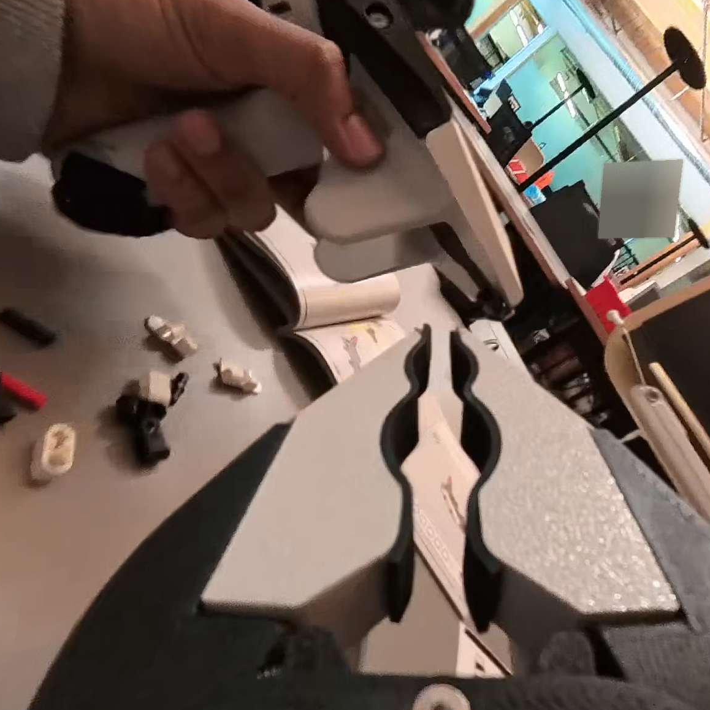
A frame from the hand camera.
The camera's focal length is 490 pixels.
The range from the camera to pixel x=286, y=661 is 6.0 centimeters.
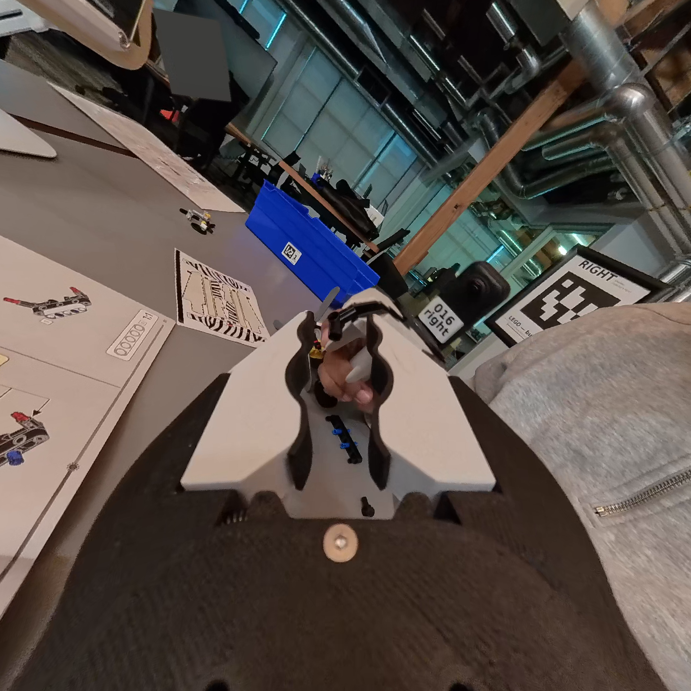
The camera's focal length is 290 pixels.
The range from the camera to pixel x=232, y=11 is 456.3 centimeters.
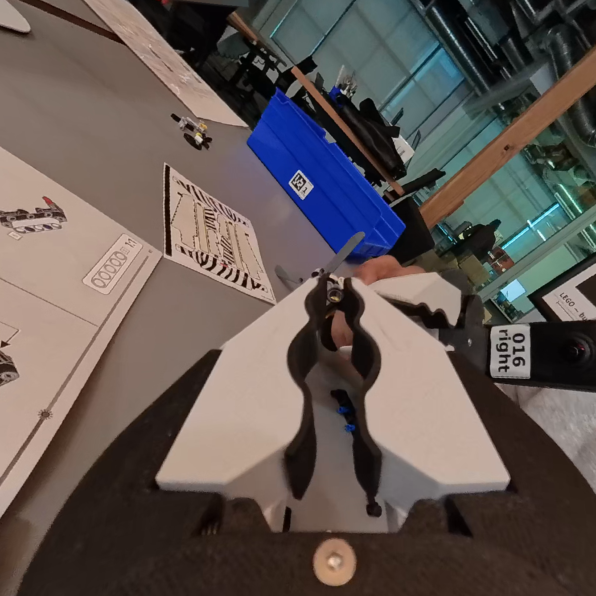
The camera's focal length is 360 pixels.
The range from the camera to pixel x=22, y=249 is 19.4 centimeters.
